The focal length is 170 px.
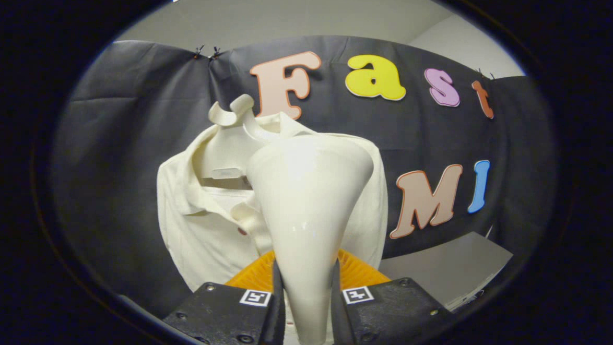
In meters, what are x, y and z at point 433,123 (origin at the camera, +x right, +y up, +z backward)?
(0.470, 0.207, -0.464)

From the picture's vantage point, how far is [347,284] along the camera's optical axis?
7.3 centimetres

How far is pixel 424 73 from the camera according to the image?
16.85 inches

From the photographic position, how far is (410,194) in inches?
20.15

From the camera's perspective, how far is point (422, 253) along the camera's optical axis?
1.354ft

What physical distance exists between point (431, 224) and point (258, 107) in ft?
2.767

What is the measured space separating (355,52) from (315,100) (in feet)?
0.976

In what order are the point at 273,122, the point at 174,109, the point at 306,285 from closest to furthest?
the point at 306,285 < the point at 273,122 < the point at 174,109

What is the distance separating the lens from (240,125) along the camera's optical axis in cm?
22.0

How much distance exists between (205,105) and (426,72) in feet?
3.007

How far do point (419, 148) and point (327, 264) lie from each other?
569mm

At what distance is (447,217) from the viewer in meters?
0.512

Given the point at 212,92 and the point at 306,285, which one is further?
the point at 212,92

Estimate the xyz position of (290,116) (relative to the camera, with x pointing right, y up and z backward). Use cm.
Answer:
(-5.3, 20.4, -50.4)

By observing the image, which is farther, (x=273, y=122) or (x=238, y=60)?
(x=238, y=60)

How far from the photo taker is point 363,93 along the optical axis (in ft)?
1.549

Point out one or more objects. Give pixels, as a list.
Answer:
- garment steamer (307, 199)
- shirt (200, 230)
- pale hanger (232, 113)

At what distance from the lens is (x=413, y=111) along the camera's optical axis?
466 millimetres
